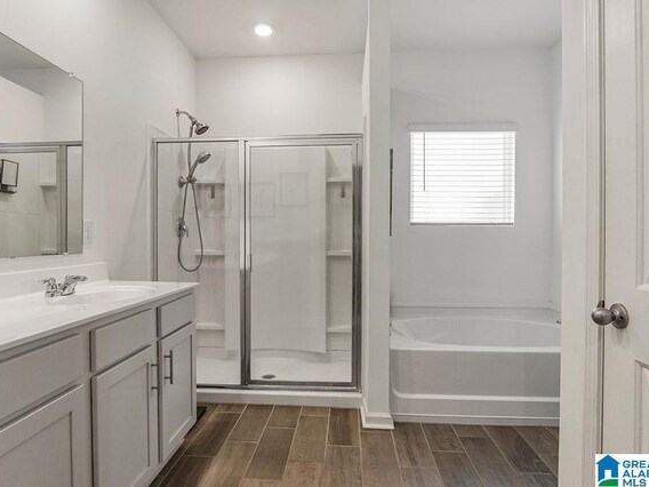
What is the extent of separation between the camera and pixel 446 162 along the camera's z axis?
3.24m

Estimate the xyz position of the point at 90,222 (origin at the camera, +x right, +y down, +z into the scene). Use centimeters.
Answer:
(-127, -11, 200)

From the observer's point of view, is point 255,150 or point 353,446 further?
point 255,150

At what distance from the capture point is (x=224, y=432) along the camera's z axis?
2.15 m

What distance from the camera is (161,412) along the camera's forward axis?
5.47 feet

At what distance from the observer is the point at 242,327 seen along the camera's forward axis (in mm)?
2672

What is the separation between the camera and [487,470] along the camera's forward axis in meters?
1.84

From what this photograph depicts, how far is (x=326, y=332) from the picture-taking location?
2.80m

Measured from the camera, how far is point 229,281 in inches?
108

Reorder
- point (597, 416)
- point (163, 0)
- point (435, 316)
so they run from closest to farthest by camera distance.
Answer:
1. point (597, 416)
2. point (163, 0)
3. point (435, 316)

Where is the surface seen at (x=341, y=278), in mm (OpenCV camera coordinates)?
(119, 254, 2725)

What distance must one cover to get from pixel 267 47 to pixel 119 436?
9.94 feet

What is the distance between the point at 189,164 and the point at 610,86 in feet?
8.12

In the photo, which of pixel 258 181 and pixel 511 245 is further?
pixel 511 245

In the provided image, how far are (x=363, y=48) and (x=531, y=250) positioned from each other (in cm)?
224

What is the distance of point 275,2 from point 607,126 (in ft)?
7.76

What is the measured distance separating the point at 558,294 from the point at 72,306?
327 centimetres

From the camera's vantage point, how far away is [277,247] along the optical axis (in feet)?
9.02

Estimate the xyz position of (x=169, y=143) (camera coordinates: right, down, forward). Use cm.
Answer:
(-113, -73, 270)

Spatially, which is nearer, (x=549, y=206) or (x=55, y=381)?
(x=55, y=381)

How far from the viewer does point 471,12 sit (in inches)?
106

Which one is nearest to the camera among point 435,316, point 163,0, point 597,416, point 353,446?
point 597,416

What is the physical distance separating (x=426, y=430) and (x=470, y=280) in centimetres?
141
